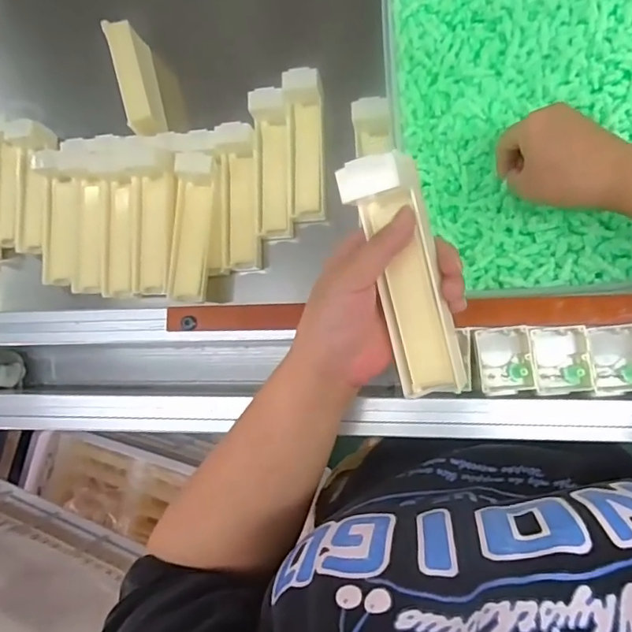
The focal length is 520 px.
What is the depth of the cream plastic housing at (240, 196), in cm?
52.9
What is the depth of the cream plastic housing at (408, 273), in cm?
31.1
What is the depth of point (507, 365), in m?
0.358
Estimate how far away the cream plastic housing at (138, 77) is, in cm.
55.8
